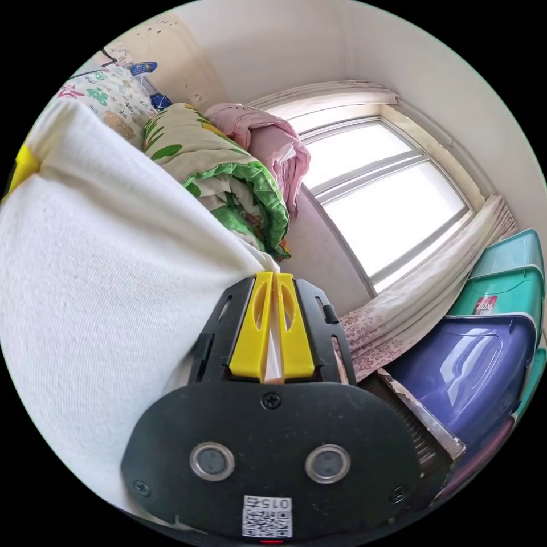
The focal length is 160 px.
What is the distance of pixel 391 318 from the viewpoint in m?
0.988

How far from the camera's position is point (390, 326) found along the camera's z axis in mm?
991
